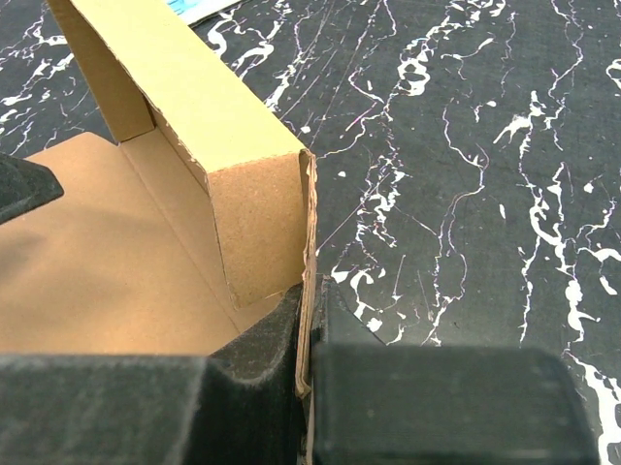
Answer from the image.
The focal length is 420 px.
By my estimate, the spot at [271, 132] is 4.6 in from the camera.
The actual distance between the spot at [35, 319] and the spot at [271, 132] is close to 7.8 in.
The spot at [234, 263] sits 4.8 in from the camera.
The spot at [591, 58] lies at roughly 12.4 in from the camera.
